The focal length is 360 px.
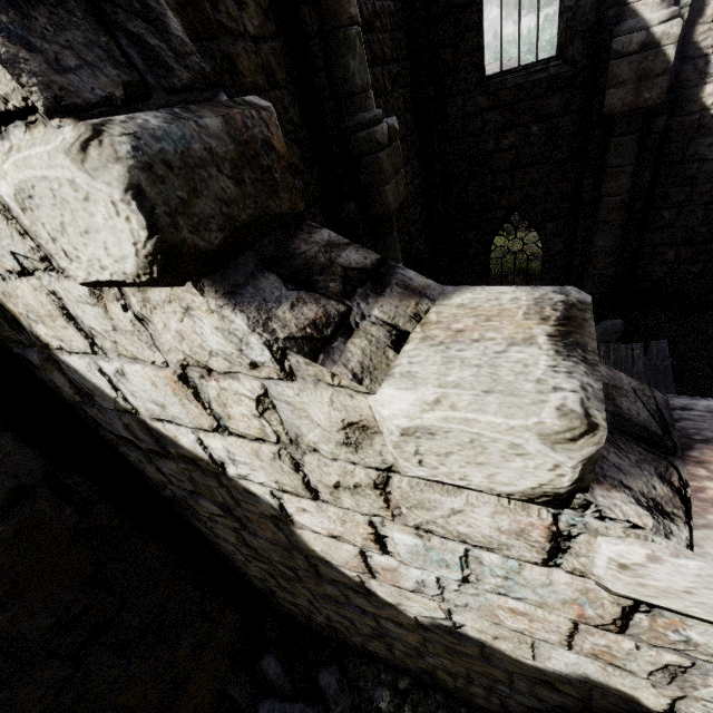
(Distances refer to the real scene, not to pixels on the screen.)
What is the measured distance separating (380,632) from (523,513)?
305cm

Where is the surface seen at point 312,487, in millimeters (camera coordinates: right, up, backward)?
(-232, -690, -1878)

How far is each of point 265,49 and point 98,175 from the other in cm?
450

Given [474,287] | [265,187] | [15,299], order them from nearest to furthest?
[265,187] < [474,287] < [15,299]

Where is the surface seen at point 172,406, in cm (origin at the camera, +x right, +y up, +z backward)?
(-97, -26, -188)

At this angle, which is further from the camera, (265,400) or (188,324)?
(265,400)

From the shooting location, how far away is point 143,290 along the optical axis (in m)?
1.30

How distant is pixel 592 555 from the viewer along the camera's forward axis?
4.34ft

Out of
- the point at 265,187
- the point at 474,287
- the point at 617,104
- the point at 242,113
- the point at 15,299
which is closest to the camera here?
the point at 242,113

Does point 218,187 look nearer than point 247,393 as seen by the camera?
Yes

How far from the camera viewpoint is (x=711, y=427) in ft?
4.68

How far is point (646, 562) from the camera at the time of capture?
1.15 meters

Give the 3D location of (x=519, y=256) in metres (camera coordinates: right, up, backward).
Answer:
(7.07, 4.32, -15.45)

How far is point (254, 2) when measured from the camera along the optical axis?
157 inches

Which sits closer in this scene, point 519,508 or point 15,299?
point 519,508

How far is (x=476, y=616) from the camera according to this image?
7.22 feet

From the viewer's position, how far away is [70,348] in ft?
6.18

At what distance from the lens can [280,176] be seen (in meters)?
1.49

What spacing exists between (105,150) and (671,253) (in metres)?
11.9

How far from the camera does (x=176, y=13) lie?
3186 mm

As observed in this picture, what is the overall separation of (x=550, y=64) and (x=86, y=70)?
394 inches

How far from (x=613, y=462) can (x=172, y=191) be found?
1.70 m

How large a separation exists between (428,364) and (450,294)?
19.8 inches
